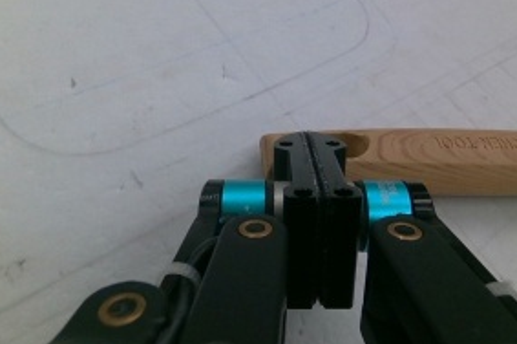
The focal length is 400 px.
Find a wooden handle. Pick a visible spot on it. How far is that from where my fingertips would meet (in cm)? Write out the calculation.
Where the fingertips would meet: at (302, 176), depth: about 11.4 cm
Wooden handle: at (468, 163), depth: about 12.1 cm
Forward = object depth - fingertip depth = 12.1 - 11.4 = 0.7 cm
Right of the fingertips: about 5.1 cm
Down from the fingertips: about -0.3 cm
Straight-line distance = sqrt(forward^2 + right^2 + down^2) = sqrt(0.7^2 + 5.1^2 + (-0.3)^2) = 5.2 cm
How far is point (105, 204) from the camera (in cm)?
10.5
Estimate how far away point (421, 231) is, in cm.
6.7
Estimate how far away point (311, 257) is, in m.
0.074
